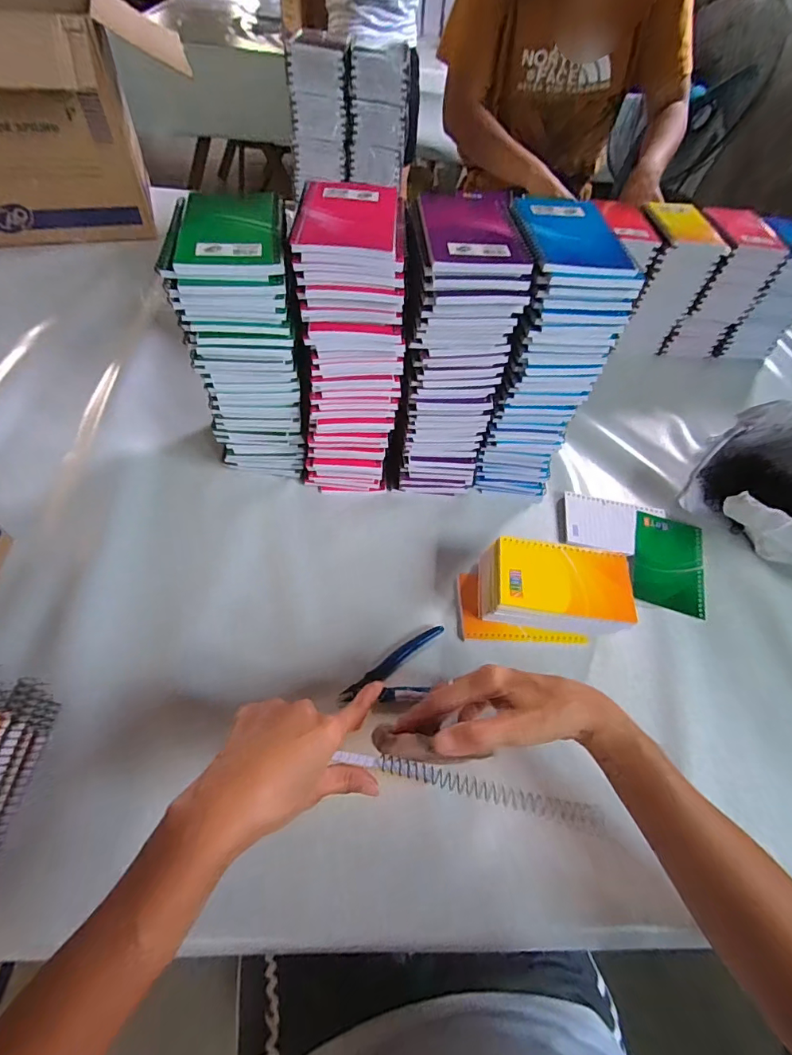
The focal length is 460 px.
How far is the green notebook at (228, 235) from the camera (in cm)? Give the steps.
Edges: (177, 233), (285, 233)
Actual size ≈ 9.1 cm
Size in pixels = 285 - 177 = 108 px
Distance = focal length · actual size / size in pixels = 460 · 9.1 / 108 = 38.8 cm
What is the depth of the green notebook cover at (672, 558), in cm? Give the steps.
Edges: (638, 511), (703, 619)
Actual size ≈ 15.0 cm
Size in pixels = √((703 - 638)² + (619 - 511)²) = 126 px
Distance = focal length · actual size / size in pixels = 460 · 15.0 / 126 = 54.8 cm
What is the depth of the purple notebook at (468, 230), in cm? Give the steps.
Edges: (424, 242), (525, 242)
Actual size ≈ 8.8 cm
Size in pixels = 525 - 424 = 101 px
Distance = focal length · actual size / size in pixels = 460 · 8.8 / 101 = 40.1 cm
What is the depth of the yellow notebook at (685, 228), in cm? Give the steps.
Edges: (643, 207), (726, 247)
Actual size ≈ 13.9 cm
Size in pixels = √((726 - 643)² + (247 - 207)²) = 92 px
Distance = focal length · actual size / size in pixels = 460 · 13.9 / 92 = 69.5 cm
